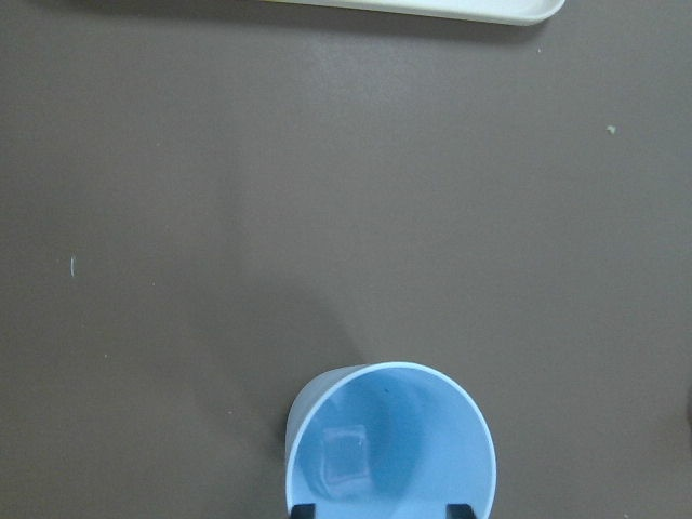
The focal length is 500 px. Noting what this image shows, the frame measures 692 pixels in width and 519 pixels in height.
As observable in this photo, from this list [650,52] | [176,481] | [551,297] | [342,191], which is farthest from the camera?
[650,52]

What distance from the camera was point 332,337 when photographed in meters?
0.256

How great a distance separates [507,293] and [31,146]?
252 mm

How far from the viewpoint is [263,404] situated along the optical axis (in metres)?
0.245

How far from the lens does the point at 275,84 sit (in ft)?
0.863

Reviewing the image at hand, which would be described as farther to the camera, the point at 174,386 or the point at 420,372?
the point at 174,386

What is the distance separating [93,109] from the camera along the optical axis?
24.0cm

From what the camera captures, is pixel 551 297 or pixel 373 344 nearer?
pixel 373 344

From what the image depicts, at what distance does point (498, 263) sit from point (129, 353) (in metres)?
0.198

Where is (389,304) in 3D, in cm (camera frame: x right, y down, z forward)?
(2.3, 2.2, 26.6)

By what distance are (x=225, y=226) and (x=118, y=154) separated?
0.199ft

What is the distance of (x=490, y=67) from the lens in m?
0.295

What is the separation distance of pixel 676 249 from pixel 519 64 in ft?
0.497

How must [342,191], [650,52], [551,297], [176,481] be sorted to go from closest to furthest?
[176,481], [342,191], [551,297], [650,52]

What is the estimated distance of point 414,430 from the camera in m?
0.233

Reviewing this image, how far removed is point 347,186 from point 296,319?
0.246ft

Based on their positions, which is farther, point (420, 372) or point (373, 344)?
point (373, 344)

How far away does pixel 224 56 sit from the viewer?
0.258m

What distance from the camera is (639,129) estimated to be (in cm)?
31.7

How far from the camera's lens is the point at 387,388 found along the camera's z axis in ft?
0.801

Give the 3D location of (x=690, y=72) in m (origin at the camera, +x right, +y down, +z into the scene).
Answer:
(0.229, -0.126, 0.332)

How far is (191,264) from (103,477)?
103mm

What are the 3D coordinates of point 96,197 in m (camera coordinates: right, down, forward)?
(-0.118, -0.031, 0.237)
